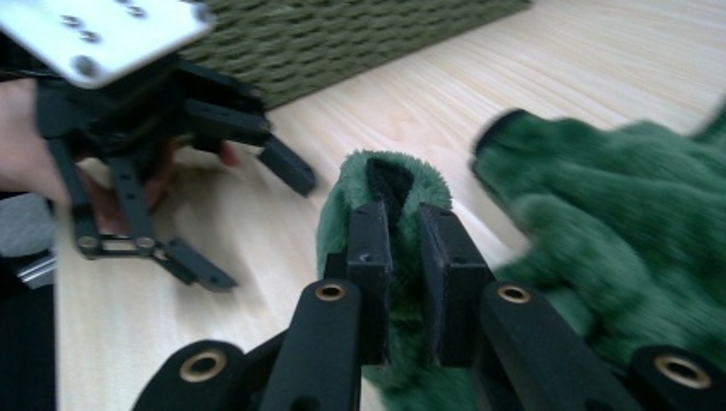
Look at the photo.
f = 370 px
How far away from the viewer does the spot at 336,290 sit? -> 2.8 inches
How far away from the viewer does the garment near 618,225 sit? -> 5.9 inches
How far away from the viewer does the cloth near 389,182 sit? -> 5.4 inches
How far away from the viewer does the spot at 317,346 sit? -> 2.2 inches
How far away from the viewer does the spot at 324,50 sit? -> 11.9 inches
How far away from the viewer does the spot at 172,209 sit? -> 10.0 inches
